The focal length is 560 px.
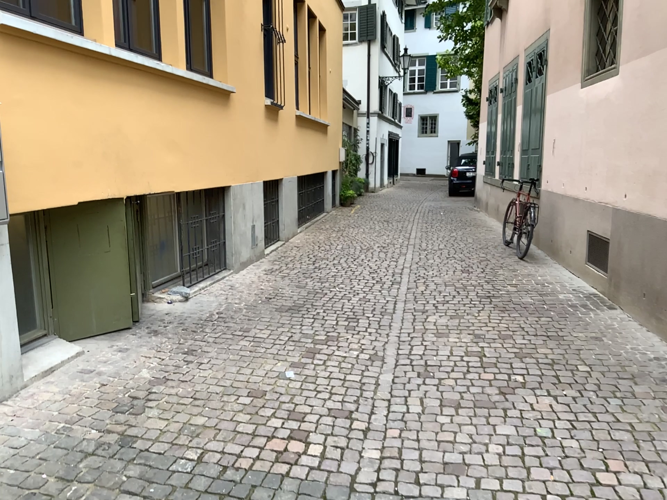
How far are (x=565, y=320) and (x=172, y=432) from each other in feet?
11.2

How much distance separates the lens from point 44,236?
3.84 meters

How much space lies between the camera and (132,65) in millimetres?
4289

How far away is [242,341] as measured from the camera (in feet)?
14.0

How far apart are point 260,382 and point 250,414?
43cm

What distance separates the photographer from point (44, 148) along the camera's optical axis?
3391 mm

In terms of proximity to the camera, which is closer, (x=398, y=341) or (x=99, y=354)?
(x=99, y=354)

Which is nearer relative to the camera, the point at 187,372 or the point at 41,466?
the point at 41,466

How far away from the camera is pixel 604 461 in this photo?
2.61 meters

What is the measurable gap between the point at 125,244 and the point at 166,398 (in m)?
1.66

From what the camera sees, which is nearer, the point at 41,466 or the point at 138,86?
the point at 41,466

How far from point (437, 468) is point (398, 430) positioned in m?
0.40

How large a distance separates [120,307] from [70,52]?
6.33ft

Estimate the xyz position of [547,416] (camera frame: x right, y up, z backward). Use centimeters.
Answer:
(120, -91, -305)

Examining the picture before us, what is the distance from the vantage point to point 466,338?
4.33m

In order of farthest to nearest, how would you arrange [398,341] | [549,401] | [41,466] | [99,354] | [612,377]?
1. [398,341]
2. [99,354]
3. [612,377]
4. [549,401]
5. [41,466]

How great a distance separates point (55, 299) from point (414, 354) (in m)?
2.62

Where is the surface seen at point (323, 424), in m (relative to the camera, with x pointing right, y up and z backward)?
(-0.03, -0.95, -3.03)

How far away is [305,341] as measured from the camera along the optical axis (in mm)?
4324

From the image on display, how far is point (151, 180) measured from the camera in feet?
15.1

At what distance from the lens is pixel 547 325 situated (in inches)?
181

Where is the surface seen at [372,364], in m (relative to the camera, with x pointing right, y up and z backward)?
(0.31, -0.80, -3.87)

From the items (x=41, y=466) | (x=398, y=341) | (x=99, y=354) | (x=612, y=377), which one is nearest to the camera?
(x=41, y=466)
